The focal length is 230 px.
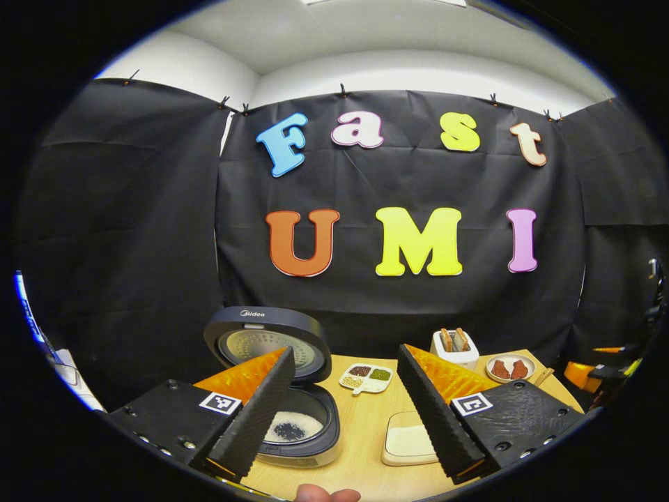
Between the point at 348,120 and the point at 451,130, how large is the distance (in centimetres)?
45.1

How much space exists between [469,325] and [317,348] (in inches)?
28.27

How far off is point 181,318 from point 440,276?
3.536ft

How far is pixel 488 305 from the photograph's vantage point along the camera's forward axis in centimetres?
69.9

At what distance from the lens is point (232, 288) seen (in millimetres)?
960

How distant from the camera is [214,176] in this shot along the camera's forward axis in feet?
2.95

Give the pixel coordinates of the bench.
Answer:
(363, 446)

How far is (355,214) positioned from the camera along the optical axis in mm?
848

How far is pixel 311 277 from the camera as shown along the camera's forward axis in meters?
0.88

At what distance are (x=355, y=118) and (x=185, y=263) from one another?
1012mm

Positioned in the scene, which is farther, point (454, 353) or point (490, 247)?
point (490, 247)

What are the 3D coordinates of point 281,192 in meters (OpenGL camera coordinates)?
(-0.230, 0.286, -0.909)

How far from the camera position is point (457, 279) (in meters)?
0.74

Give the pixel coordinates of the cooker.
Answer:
[293,425]

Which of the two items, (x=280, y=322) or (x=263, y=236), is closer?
(x=280, y=322)

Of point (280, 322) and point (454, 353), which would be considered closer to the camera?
point (280, 322)

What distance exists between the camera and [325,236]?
0.87 m

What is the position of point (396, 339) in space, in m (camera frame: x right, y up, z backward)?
(0.234, -0.387, -0.769)

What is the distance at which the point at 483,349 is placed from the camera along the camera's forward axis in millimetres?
693
